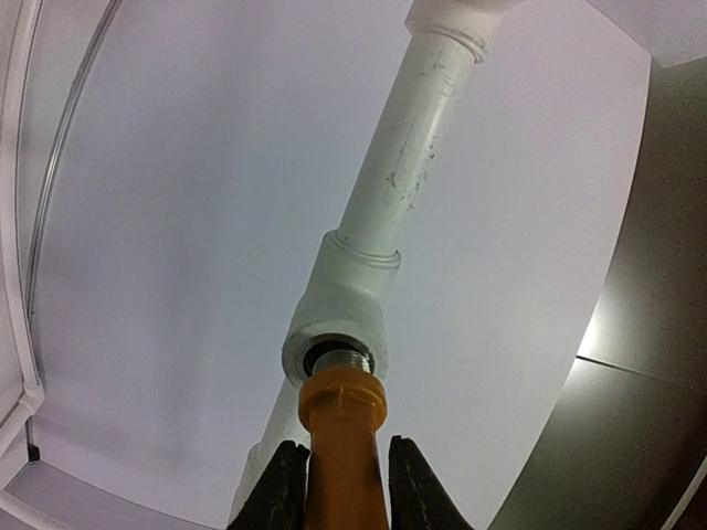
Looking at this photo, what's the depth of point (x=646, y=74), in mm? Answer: 546 mm or so.
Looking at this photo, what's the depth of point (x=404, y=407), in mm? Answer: 569 mm or so.
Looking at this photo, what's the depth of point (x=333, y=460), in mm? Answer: 84 mm or so.
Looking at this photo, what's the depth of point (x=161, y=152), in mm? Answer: 467 mm or so.
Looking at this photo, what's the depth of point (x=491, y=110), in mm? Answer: 516 mm or so.
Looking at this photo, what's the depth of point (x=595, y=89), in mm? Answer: 534 mm or so.
